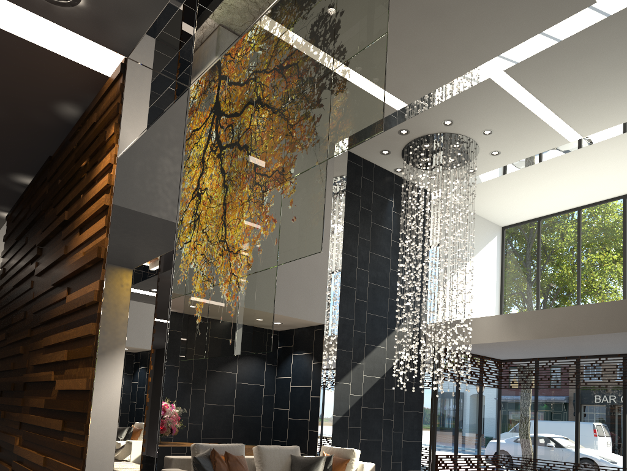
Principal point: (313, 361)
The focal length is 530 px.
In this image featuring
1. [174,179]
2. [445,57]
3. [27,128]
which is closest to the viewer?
[174,179]

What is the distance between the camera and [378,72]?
289 centimetres

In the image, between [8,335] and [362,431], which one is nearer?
[8,335]

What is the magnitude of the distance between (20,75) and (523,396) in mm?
10985

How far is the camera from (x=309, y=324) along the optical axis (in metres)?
8.91

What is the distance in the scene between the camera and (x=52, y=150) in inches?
129

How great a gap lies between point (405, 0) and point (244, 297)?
4.46m

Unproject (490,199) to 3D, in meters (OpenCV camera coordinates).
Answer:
(3.65, -3.36, 10.88)

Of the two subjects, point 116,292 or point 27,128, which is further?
point 27,128

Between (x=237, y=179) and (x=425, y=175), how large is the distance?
6.19 m

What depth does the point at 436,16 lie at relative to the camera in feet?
20.0

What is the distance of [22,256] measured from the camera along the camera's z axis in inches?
145

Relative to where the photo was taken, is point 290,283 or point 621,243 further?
point 621,243

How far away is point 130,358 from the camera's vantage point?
2.31 metres

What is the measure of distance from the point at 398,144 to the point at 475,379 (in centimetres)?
507

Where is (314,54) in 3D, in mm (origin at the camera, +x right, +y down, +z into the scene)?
(6, -1971, 3388)

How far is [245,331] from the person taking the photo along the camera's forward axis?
12.0ft

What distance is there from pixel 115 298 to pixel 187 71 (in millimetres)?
1105

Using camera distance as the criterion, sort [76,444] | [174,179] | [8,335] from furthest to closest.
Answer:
[8,335], [174,179], [76,444]

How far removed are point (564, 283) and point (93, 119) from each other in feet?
34.8

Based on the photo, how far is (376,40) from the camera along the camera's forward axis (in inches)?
116

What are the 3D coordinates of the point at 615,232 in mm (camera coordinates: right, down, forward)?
(5950, -2564, 10396)

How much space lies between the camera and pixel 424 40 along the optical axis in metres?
6.50
